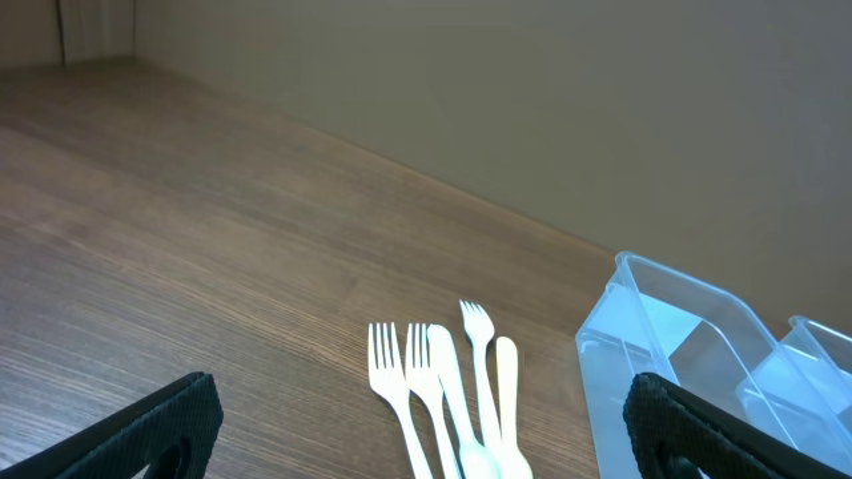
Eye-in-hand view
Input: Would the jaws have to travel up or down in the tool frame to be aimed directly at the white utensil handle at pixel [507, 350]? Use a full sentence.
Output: For pointing at the white utensil handle at pixel [507, 350], the required vertical shift in gripper coordinates is down.
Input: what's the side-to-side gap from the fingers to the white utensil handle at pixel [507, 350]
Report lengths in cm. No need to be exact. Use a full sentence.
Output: To be in line with the white utensil handle at pixel [507, 350], the fingertips should slide 7 cm to the right.
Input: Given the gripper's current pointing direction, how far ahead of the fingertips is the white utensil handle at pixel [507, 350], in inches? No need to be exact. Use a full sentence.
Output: Along the gripper's pointing direction, the white utensil handle at pixel [507, 350] lies ahead of the fingertips by 9 in.
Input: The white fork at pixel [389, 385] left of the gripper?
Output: Yes.
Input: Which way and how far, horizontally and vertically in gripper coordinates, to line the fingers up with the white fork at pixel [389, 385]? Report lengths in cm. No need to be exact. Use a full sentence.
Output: To center the white fork at pixel [389, 385] on the tool axis, the gripper moves 3 cm to the left and 15 cm down.
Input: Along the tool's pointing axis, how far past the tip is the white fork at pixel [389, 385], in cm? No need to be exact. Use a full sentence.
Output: The white fork at pixel [389, 385] lies ahead of the gripper tips, along the gripper axis, by 16 cm.
